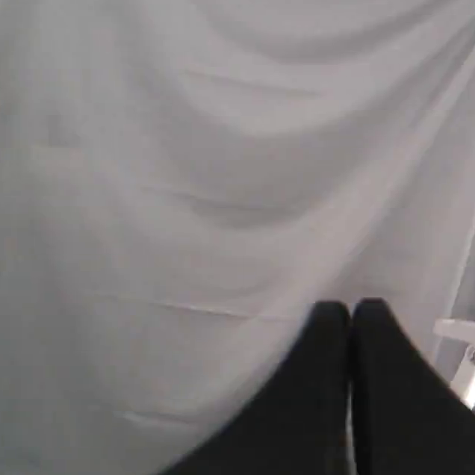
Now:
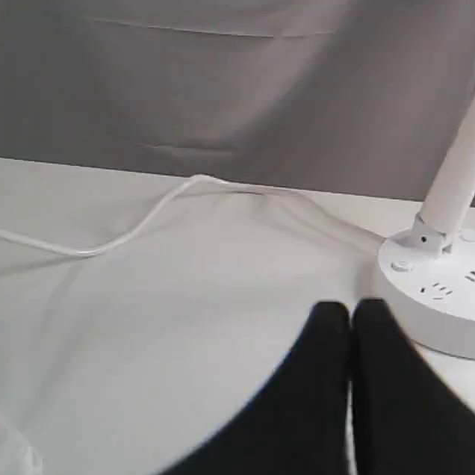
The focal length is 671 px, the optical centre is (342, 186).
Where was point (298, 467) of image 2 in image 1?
on the gripper
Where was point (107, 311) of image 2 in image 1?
out of view
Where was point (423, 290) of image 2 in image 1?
out of view
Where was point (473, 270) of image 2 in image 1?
out of view
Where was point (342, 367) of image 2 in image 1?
on the gripper
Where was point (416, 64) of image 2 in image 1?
hidden
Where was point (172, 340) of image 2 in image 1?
out of view
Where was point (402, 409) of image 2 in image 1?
on the gripper
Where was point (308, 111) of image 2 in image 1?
hidden
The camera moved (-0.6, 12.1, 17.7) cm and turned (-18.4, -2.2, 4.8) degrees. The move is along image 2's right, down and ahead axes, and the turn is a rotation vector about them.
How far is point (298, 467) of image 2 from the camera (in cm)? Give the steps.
Same point in image 1: it moves with the camera, so can't triangulate
Depth by eye ≈ 6.5 cm
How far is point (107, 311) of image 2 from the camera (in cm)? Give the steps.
Same point in image 1: out of view, so can't triangulate
Depth by eye ≈ 47.8 cm
